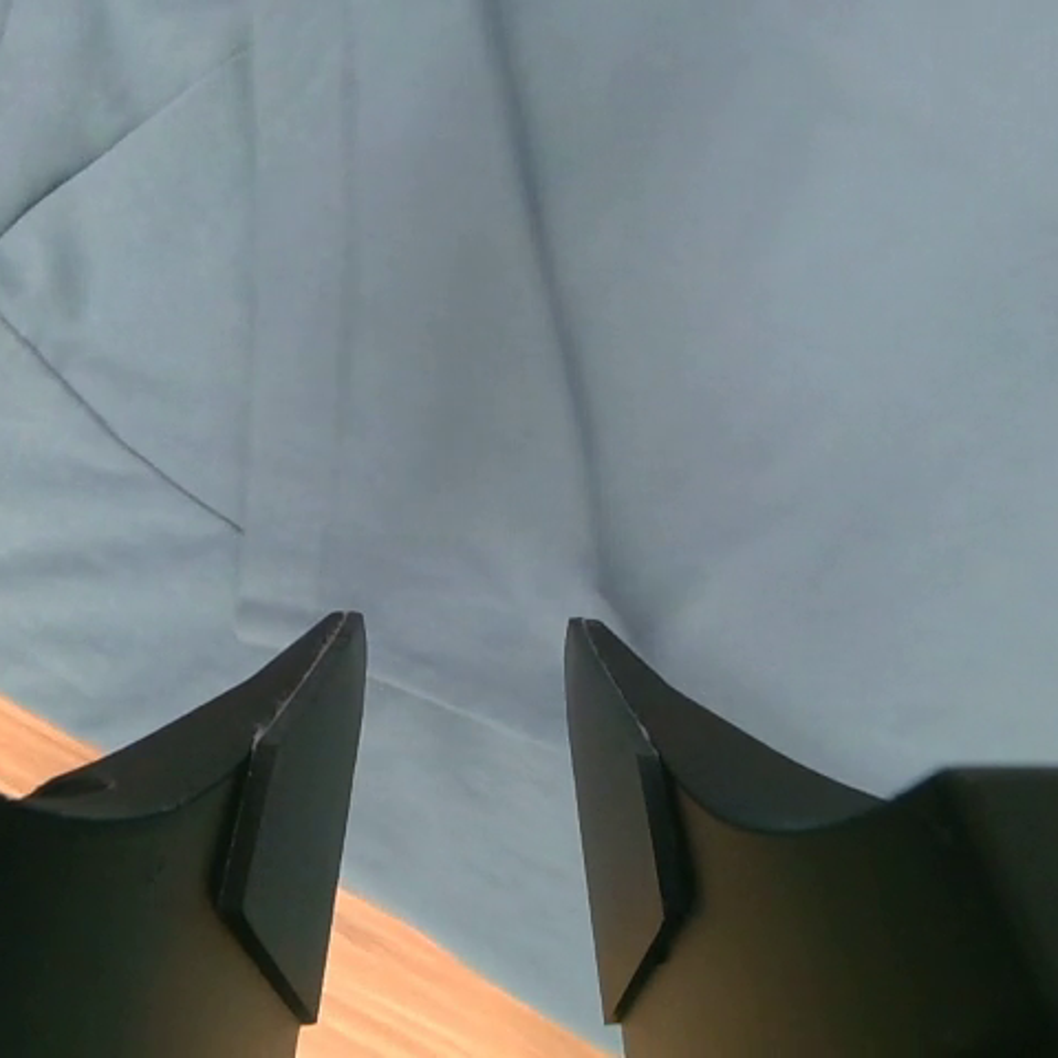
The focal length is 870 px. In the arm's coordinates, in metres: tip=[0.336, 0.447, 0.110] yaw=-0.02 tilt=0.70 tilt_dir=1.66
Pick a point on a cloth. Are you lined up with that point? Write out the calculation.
Cloth: pixel (759, 331)
Where the gripper would land if it went straight down: (491, 540)
Gap right in the image ~ 0.067 m
Gap up in the image ~ 0.054 m
Image right, in the arm's axes = (cos(yaw), sin(yaw)) = (cos(-0.02), sin(-0.02)) = (1.000, -0.020)
Image up, in the arm's axes = (-sin(yaw), cos(yaw)) = (0.020, 1.000)
Move = gap right * image right + gap up * image up = 0.067 * (1.000, -0.020) + 0.054 * (0.020, 1.000) = (0.068, 0.053) m
Goal = tip + move = (0.336, 0.447) + (0.068, 0.053) = (0.404, 0.500) m
Length of the move = sqrt(0.068**2 + 0.053**2) = 0.086 m
Lined up (within 0.02 m)? 0.086 >= 0.02, so no
